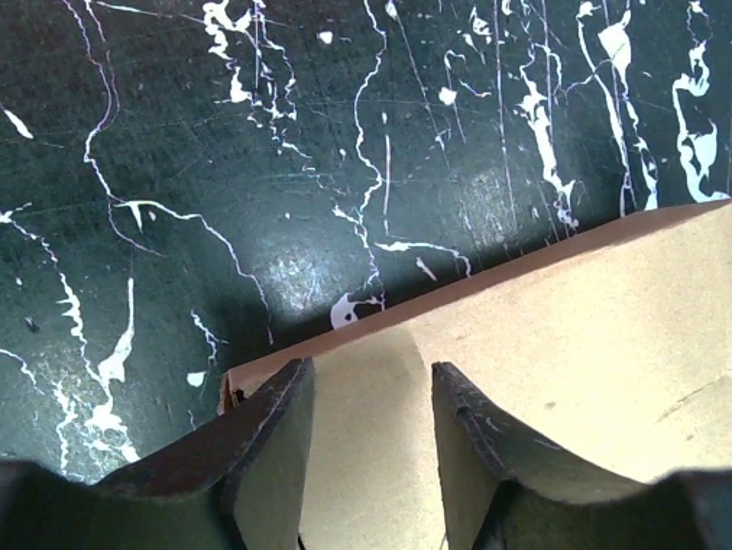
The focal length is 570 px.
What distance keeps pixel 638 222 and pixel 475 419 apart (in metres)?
0.14

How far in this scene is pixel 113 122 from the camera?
0.598 feet

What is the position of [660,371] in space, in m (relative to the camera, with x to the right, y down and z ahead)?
(0.096, 0.031, 0.180)

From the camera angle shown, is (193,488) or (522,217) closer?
(193,488)

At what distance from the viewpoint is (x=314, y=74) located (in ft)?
0.65

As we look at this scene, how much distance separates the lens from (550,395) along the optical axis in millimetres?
170

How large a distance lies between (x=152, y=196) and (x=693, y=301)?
0.592ft

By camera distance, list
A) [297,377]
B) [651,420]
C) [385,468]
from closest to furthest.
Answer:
[297,377], [385,468], [651,420]

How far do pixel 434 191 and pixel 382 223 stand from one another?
0.078 ft

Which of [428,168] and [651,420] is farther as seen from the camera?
[428,168]

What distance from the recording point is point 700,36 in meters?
0.24

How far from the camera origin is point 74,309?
0.18m

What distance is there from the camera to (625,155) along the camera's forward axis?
0.771ft

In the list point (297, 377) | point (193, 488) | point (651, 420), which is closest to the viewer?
point (193, 488)

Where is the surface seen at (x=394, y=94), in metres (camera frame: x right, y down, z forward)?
(0.010, -0.065, 0.207)

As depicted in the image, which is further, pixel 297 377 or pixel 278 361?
pixel 278 361

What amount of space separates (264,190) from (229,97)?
32 mm

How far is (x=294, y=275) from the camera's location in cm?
19.9

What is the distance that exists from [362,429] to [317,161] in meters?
0.10

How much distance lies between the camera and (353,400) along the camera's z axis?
155 mm

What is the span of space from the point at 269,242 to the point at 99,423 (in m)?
0.08

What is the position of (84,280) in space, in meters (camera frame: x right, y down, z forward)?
(-0.089, 0.002, 0.180)

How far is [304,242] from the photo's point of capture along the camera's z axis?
0.20 metres
